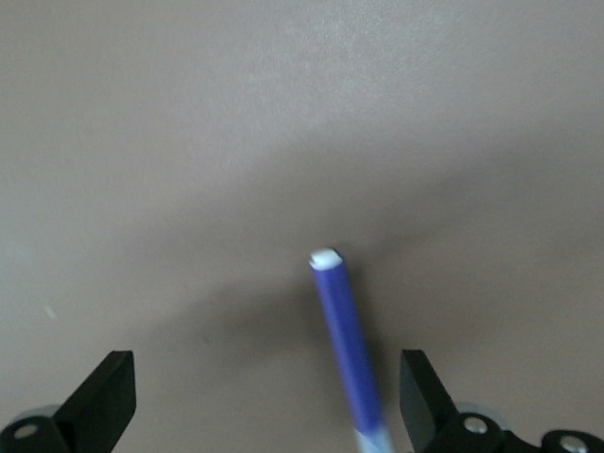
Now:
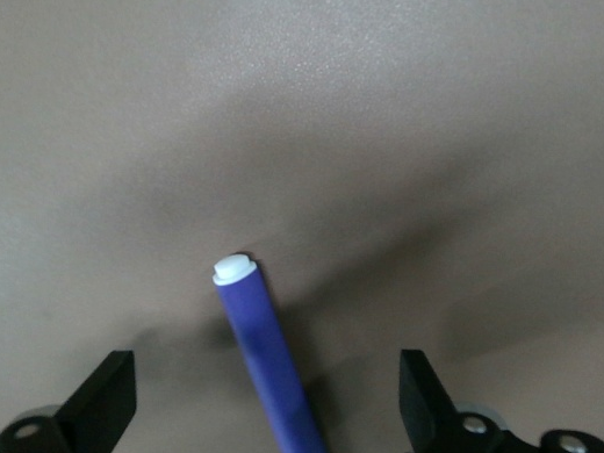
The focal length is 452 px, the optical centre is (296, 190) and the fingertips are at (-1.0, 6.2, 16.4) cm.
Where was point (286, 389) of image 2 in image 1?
[356, 349]
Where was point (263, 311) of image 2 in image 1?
[343, 290]
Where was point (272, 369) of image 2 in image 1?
[347, 334]
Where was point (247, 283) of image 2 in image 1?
[334, 270]
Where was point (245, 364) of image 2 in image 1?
[327, 330]
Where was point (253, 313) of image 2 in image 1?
[337, 290]
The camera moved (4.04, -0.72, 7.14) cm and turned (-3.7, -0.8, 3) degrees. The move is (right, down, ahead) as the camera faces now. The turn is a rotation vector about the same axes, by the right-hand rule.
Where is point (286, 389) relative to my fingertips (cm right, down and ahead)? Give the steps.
Match in image 1: (356, 349)
Lens distortion: small
Corrected for the turn = (356, 349) rotated by (3.7, 0.8, -3) degrees = (369, 314)
Parallax in x = 369 − 286 = 83 px
Pixels from centre = 369 − 296 = 73 px
Depth = (focal length × move right − pixels from centre × move ahead) ÷ parallax = (452 × 4.04 − 73 × 7.14) ÷ 83 = (1826.08 − 521.22) ÷ 83 = 1304.86 ÷ 83 = 15.7 cm
Right of the camera = (x − centre x) × depth ÷ focal length = (286 − 296) × 15.7 ÷ 452 = -0.3 cm
Down from the camera = (y − centre y) × depth ÷ focal length = (389 − 190) × 15.7 ÷ 452 = 6.9 cm
Offset = (right, down, depth) − fingertips = (-0.3, 6.9, 15.7) − (-1.0, 6.2, 16.4) = (0.7, 0.7, -0.7) cm
Between the fingers? yes
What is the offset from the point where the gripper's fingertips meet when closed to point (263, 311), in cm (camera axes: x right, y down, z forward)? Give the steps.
Match in image 1: (343, 290)
Lens distortion: small
Corrected for the turn = (343, 290) rotated by (3.7, 0.8, -3) degrees = (353, 257)
Parallax in x = 353 − 263 = 90 px
Pixels from centre = 353 − 296 = 57 px
Depth = (focal length × move right − pixels from centre × move ahead) ÷ parallax = (452 × 4.04 − 57 × 7.14) ÷ 90 = (1826.08 − 406.98) ÷ 90 = 1419.1 ÷ 90 = 15.8 cm
Right of the camera = (x − centre x) × depth ÷ focal length = (263 − 296) × 15.8 ÷ 452 = -1.2 cm
Down from the camera = (y − centre y) × depth ÷ focal length = (311 − 190) × 15.8 ÷ 452 = 4.2 cm
Offset = (right, down, depth) − fingertips = (-1.2, 4.2, 15.8) − (-1.0, 6.2, 16.4) = (-0.2, -2.0, -0.6) cm
Between the fingers? no
